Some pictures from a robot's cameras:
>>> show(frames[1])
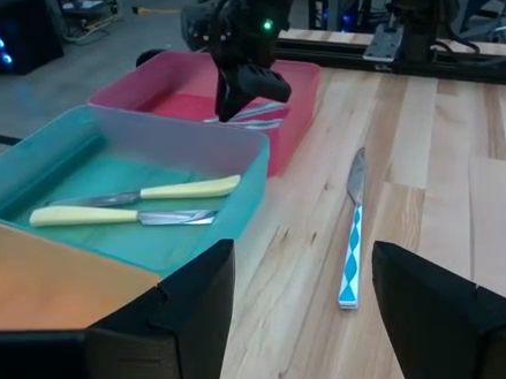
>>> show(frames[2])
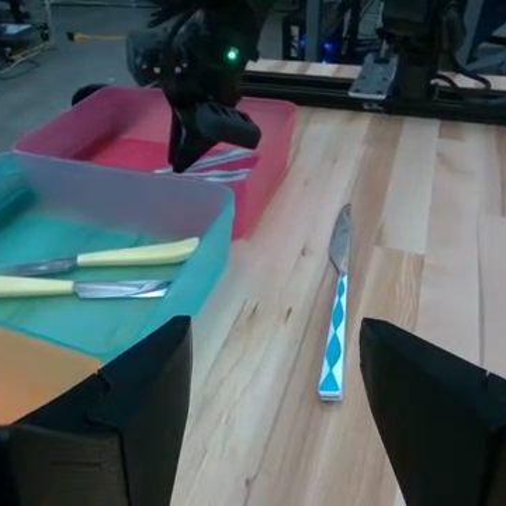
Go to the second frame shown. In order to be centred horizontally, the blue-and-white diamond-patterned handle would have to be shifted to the left.
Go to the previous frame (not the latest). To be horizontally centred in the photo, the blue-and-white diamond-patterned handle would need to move left.
